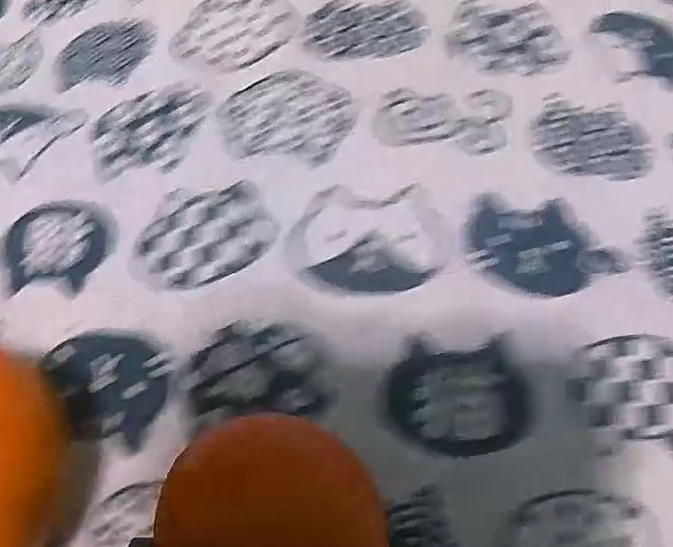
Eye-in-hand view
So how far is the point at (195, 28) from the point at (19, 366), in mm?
From the point at (195, 28) to the point at (19, 366) it is 145 mm.
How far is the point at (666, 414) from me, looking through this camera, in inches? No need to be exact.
From where the picture was taken, the point at (666, 414) is about 6 in away.
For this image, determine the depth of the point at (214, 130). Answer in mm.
The point at (214, 130) is at a depth of 194 mm.
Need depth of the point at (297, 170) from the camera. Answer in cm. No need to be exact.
The point at (297, 170) is at a depth of 19 cm.
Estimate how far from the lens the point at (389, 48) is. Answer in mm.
In this image, the depth of the point at (389, 48) is roughly 206 mm.
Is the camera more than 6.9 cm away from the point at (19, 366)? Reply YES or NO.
YES.
